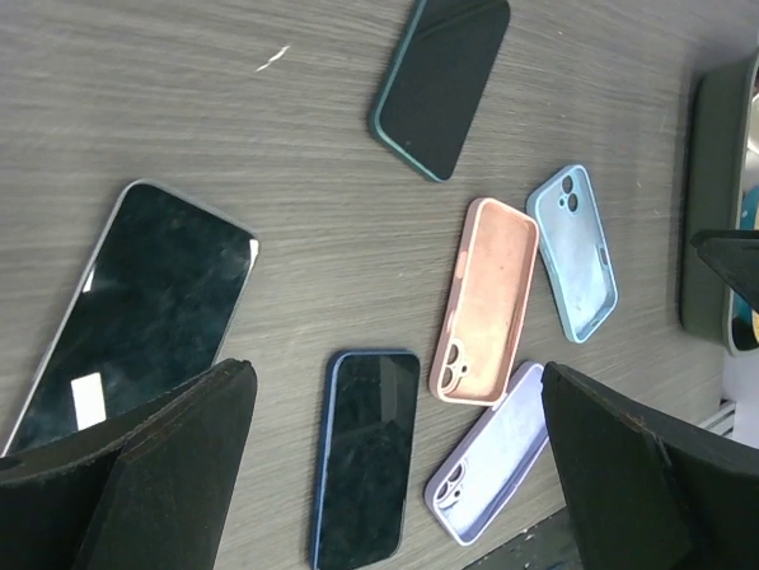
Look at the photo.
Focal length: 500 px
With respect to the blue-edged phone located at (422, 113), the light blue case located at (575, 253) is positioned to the right in the frame.
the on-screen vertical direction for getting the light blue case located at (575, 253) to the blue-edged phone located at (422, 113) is up
